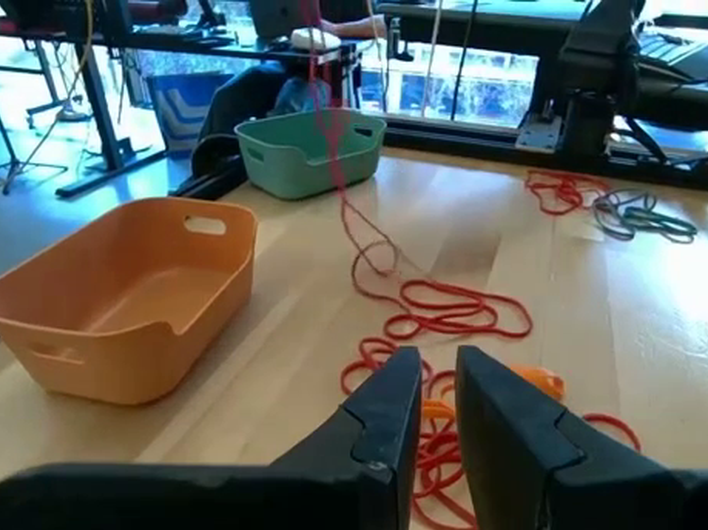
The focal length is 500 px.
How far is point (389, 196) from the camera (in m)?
0.529
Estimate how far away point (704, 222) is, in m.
0.505
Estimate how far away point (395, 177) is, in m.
0.579
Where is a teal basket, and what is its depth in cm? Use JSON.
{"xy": [292, 164], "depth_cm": 48.8}
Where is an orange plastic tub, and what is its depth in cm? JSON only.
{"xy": [107, 313], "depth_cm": 33.2}
